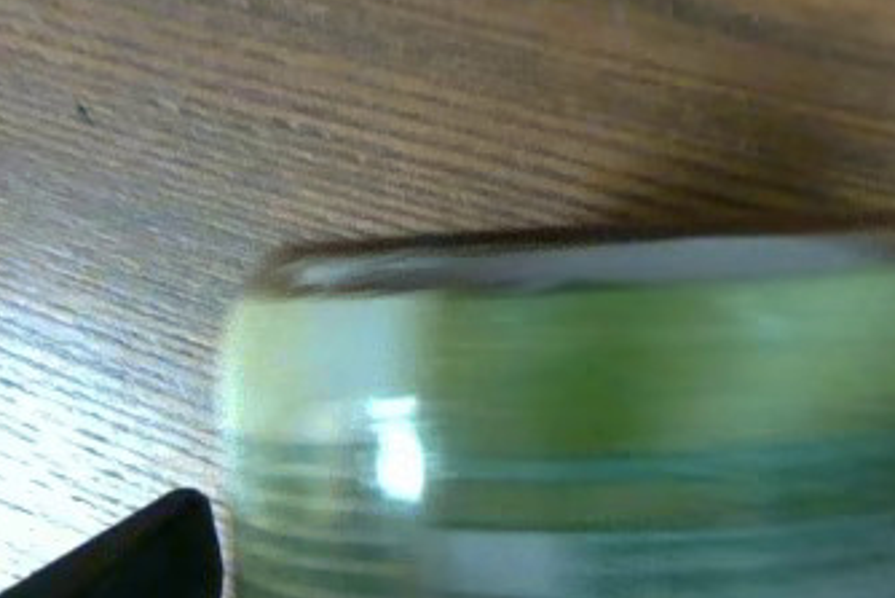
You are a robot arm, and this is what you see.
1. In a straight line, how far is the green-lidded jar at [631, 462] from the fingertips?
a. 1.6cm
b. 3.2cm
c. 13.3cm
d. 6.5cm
b. 3.2cm
